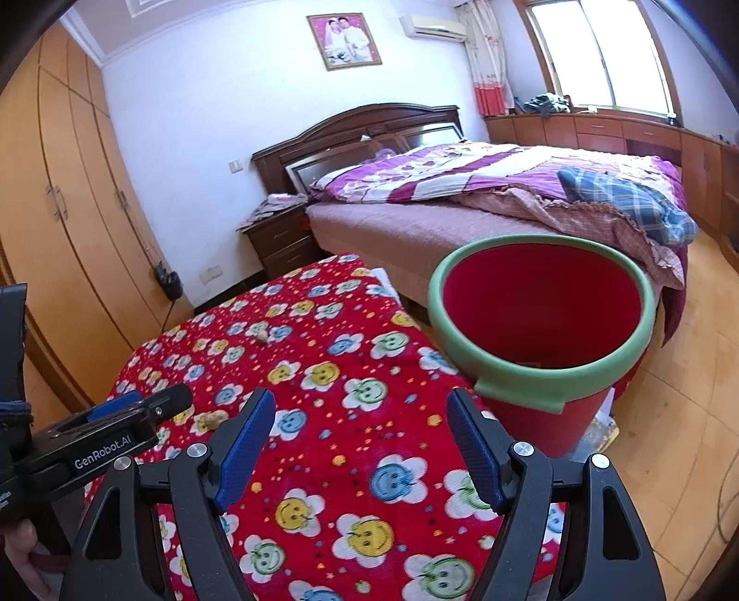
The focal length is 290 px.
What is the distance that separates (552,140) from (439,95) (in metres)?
1.247

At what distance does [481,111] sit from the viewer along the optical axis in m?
2.458

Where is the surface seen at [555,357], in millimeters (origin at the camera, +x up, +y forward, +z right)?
(-63, 368, 298)

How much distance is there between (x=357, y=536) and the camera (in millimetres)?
137

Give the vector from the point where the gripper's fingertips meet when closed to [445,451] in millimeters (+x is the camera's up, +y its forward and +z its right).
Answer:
(-51, 37, 52)

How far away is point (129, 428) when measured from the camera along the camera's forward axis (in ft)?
0.304

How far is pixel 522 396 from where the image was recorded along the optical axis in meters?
0.182

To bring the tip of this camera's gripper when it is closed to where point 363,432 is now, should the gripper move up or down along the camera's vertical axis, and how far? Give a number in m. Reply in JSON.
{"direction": "down", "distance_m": 0.051}

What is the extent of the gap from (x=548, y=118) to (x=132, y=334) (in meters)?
3.563

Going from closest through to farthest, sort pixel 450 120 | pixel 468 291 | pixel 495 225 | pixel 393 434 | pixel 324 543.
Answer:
pixel 324 543 → pixel 393 434 → pixel 468 291 → pixel 495 225 → pixel 450 120

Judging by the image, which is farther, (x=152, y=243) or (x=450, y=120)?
(x=450, y=120)

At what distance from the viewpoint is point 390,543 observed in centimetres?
12.7

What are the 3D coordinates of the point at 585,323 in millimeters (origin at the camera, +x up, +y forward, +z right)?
(-10, 302, 301)

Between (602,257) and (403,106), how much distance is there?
2.602 metres

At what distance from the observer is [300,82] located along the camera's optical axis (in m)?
1.662

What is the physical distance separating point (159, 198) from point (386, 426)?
2205 millimetres

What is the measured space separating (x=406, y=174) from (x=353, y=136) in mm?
835

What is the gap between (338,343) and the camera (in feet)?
0.995

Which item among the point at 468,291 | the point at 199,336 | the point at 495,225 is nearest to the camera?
the point at 468,291

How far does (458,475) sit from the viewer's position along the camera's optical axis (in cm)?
14.9

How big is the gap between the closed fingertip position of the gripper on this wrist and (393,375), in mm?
117

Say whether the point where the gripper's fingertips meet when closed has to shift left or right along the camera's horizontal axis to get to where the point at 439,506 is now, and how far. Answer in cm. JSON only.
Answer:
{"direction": "right", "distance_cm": 4.3}

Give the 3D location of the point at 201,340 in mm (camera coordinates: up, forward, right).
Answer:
(-41, 432, -278)

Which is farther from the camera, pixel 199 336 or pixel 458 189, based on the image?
pixel 458 189

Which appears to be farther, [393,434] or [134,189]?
[134,189]

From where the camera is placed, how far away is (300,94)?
170.8cm

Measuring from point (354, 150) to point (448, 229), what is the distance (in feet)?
5.346
